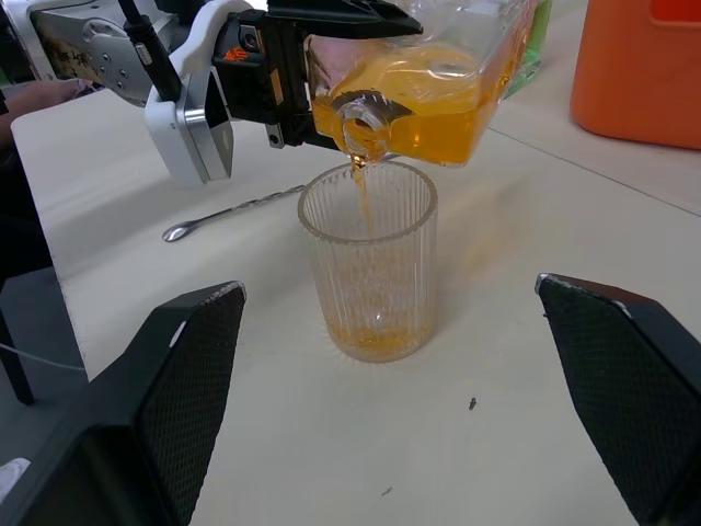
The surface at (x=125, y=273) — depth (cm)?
32 cm.
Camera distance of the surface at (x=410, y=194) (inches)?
9 in.
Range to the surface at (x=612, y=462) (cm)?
8 cm.
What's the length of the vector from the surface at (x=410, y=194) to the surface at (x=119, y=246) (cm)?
25 cm.
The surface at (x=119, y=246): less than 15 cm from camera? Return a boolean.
False
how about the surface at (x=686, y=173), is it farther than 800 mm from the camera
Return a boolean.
False
